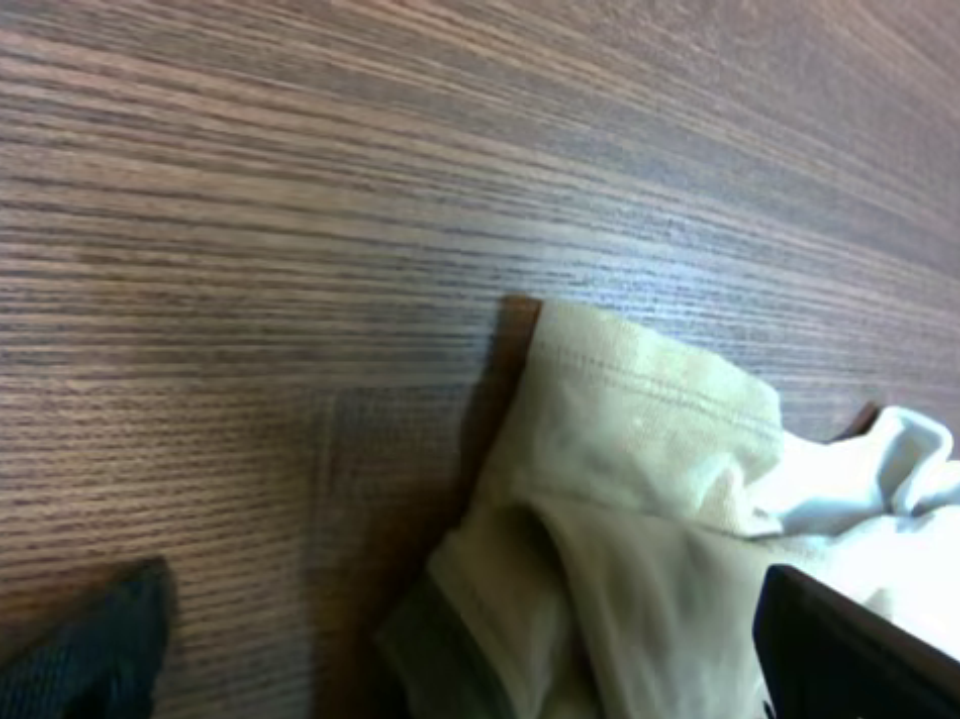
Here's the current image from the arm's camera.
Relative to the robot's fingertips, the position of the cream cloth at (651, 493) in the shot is higher.
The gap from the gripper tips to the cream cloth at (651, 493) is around 2.3 in.
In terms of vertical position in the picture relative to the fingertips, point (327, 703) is further down.
